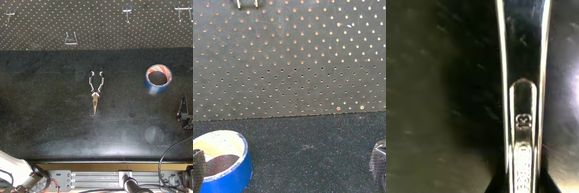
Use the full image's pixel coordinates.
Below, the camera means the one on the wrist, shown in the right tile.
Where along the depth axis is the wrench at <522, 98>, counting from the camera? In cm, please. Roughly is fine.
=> Roughly 8cm.
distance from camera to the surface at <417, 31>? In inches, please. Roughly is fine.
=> Roughly 3in.
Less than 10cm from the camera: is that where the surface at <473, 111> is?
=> Yep.
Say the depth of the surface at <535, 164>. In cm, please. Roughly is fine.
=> Roughly 8cm.
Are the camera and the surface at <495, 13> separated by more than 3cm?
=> Yep.
